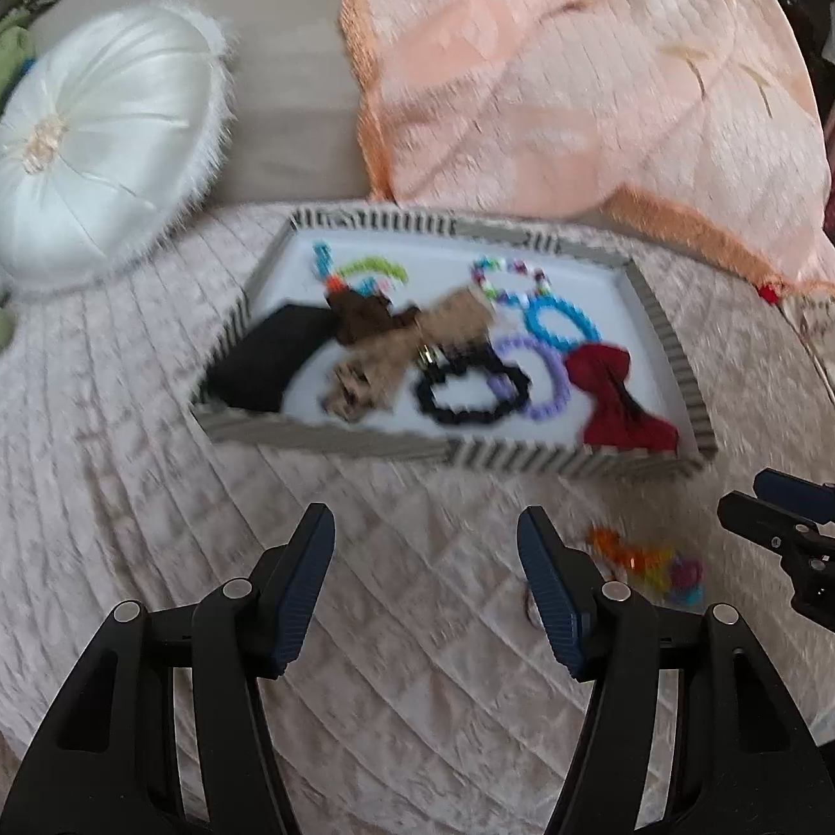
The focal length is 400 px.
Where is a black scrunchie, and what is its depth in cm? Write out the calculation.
Location: (473, 358)
Edge pixels: (419, 404), (524, 372)
Apparent size = √((524 - 419)² + (404 - 372)²) = 110 px
Actual size ≈ 7.1 cm
Depth = focal length · actual size / apparent size = 400 · 7.1 / 110 = 25.8 cm
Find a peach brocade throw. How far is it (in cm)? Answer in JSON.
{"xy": [473, 137], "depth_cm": 36.4}
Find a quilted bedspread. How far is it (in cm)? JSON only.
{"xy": [423, 708], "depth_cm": 15.0}
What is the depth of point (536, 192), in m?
0.392
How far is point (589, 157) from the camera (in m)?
0.346
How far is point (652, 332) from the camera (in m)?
0.298
